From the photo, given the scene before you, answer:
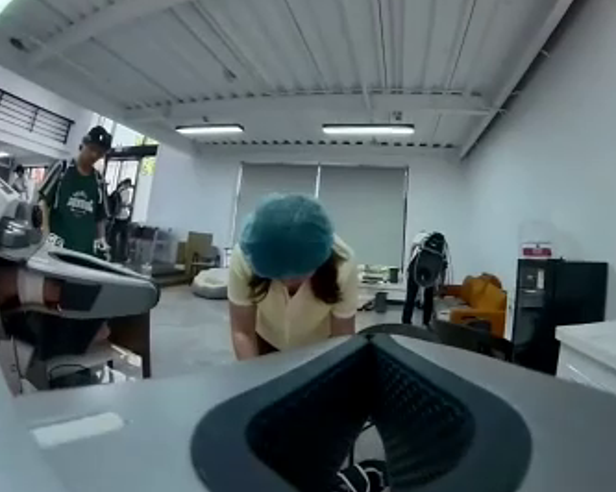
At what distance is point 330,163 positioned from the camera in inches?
177.60

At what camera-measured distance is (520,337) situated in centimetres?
134.8

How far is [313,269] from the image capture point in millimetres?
640

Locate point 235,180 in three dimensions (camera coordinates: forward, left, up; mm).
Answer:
(4840, 1274, 1109)

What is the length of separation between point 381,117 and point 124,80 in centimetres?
355.4

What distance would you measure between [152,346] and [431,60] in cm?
376.8

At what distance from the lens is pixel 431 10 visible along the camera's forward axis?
1496 mm

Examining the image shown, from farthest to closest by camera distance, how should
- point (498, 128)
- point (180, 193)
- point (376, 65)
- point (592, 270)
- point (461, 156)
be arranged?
point (180, 193) → point (461, 156) → point (498, 128) → point (376, 65) → point (592, 270)

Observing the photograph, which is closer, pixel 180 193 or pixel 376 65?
pixel 376 65

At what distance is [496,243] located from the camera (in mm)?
2772

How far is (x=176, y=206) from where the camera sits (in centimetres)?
519.6

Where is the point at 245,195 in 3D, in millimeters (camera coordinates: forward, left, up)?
(4896, 1108, 863)

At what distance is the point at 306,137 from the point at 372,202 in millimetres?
1535

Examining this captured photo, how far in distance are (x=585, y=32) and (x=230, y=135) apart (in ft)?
15.658

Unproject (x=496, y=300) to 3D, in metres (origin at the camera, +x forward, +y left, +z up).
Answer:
(2.298, -1.763, -0.586)

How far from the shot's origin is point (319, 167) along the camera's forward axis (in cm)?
459.3

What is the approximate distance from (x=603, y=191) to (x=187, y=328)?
387.2 centimetres

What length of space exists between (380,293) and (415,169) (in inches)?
84.40

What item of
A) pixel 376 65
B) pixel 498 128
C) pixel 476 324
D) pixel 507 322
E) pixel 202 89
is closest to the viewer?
pixel 476 324

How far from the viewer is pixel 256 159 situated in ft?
15.518

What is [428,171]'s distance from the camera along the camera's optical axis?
4.118m

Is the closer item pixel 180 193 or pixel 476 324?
pixel 476 324
